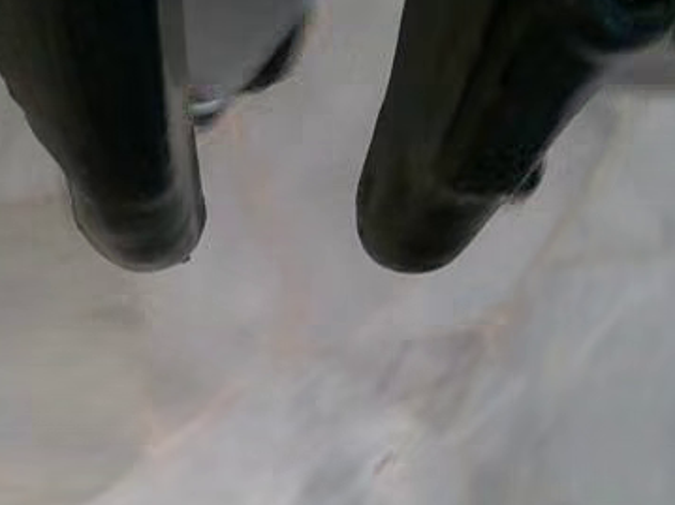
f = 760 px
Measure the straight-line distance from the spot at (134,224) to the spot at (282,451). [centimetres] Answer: 59
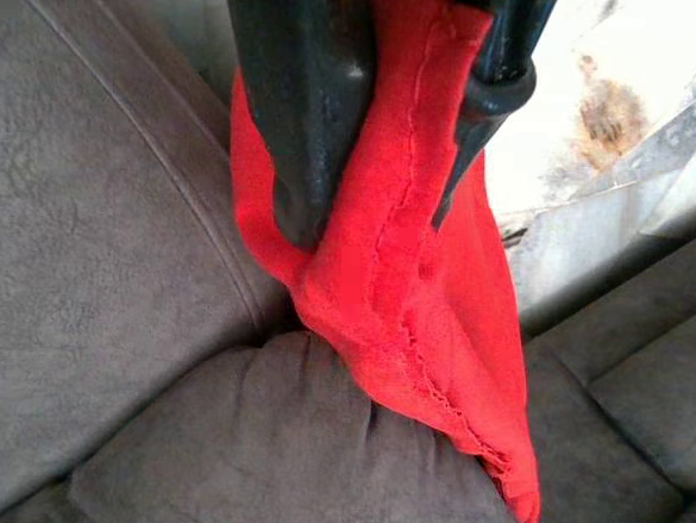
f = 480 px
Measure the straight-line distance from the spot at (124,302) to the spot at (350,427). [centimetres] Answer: 13
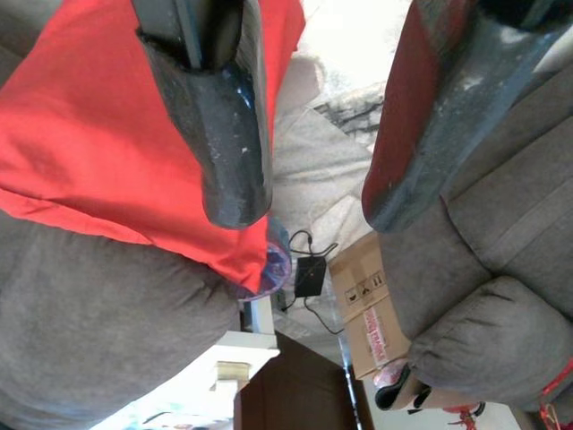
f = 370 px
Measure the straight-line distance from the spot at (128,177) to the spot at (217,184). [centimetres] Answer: 28
